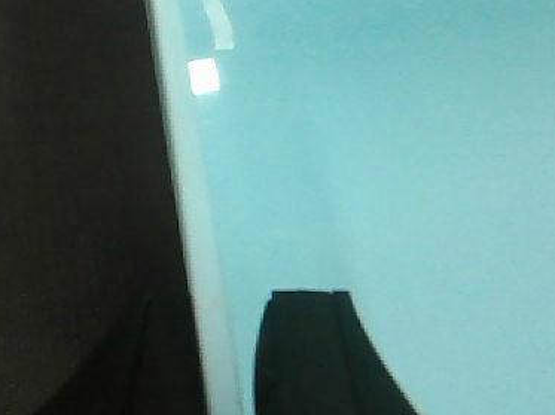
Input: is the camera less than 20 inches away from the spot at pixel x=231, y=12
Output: yes
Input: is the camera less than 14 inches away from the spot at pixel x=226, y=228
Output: yes
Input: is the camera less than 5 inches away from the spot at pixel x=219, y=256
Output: no
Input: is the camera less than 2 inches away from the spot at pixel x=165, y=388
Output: no
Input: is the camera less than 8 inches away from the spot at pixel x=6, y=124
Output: no
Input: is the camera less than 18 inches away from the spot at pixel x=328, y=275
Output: yes
